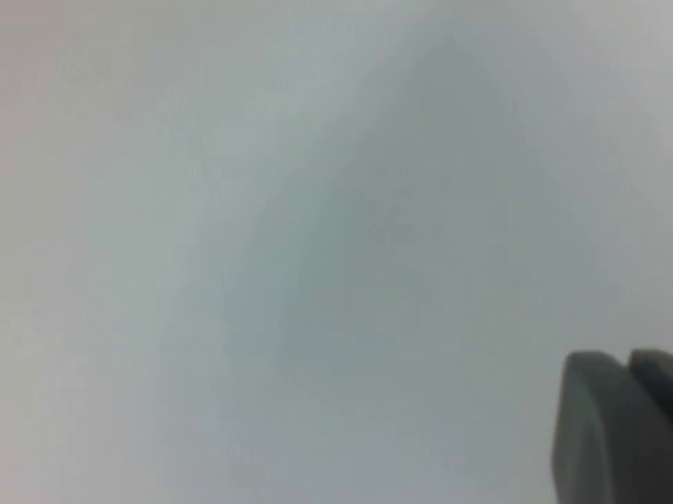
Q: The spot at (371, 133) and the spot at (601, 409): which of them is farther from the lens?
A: the spot at (371, 133)
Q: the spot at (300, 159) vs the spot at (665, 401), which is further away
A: the spot at (300, 159)
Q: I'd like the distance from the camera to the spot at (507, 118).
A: 255 mm
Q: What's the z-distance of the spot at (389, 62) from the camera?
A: 257 mm
